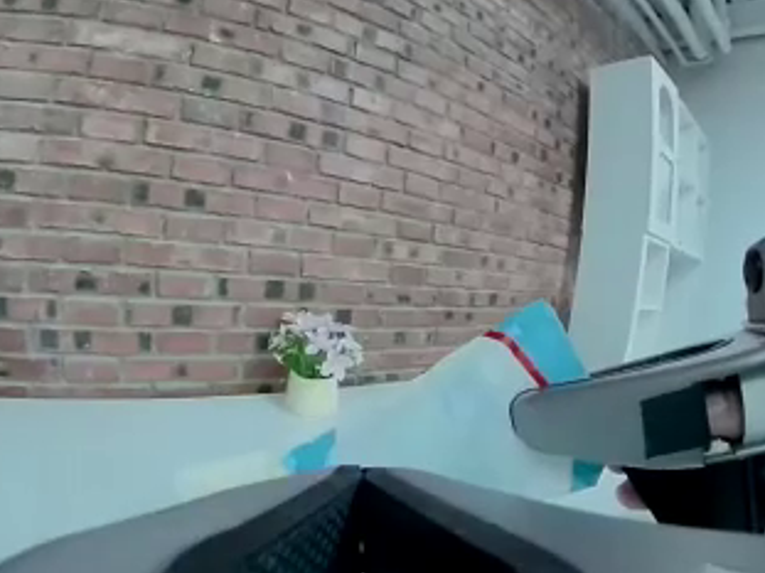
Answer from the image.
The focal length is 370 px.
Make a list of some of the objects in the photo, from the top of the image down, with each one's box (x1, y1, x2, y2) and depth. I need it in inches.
white shelf: [571, 57, 708, 371]; 40.6 in
potted flower plant: [268, 310, 364, 418]; 27.0 in

